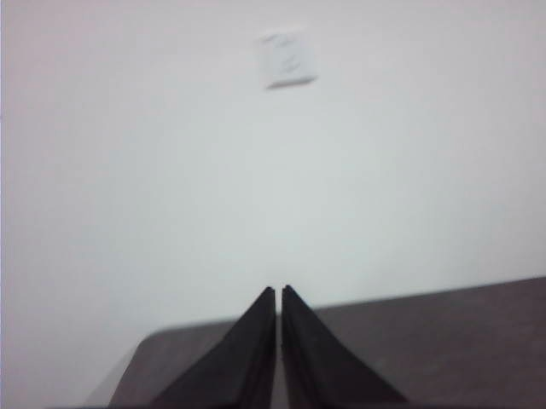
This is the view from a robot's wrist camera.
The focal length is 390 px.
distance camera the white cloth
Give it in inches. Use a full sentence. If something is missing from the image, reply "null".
null
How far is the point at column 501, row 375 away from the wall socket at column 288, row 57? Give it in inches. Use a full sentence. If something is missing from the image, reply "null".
A straight line from the point at column 501, row 375 to the wall socket at column 288, row 57 would be 24.9 in long.
